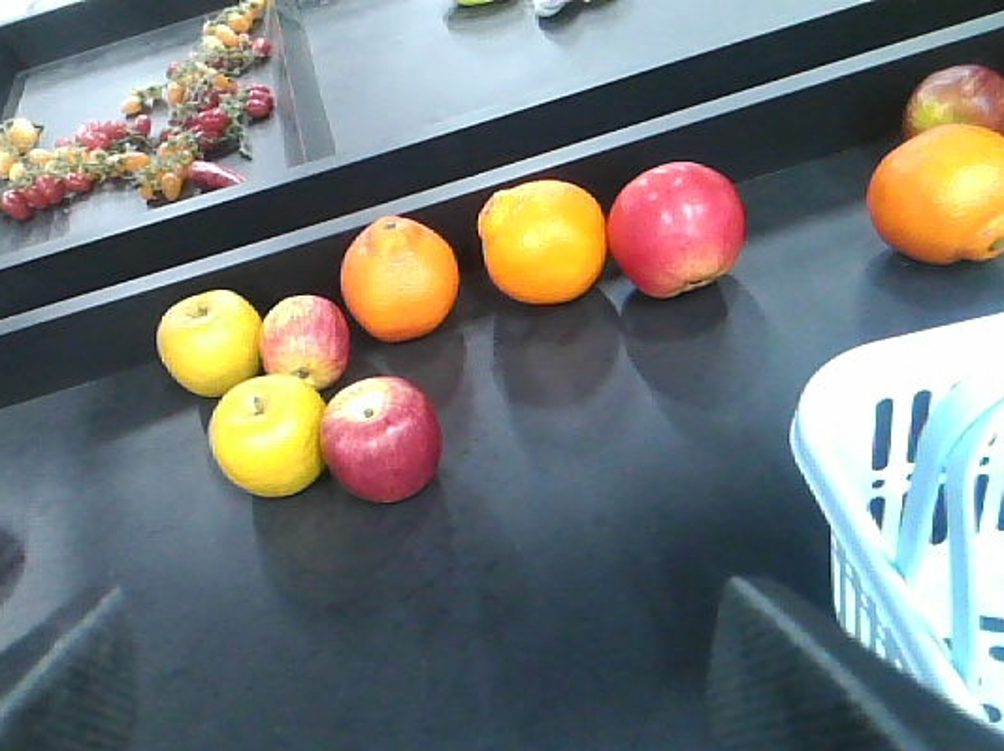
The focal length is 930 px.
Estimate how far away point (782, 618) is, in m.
0.108
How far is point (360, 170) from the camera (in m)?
0.823
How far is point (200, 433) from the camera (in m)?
0.709
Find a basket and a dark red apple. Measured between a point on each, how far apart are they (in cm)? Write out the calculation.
Basket: pixel (920, 428), depth ≈ 44.3 cm
Dark red apple: pixel (677, 221), depth ≈ 63.7 cm
Gap across the image ≈ 15.1 cm
Depth gap = 63.7 - 44.3 = 19.4 cm
Distance = √(gap across the image² + depth gap²) = √(15.1² + 19.4²) = 24.6 cm
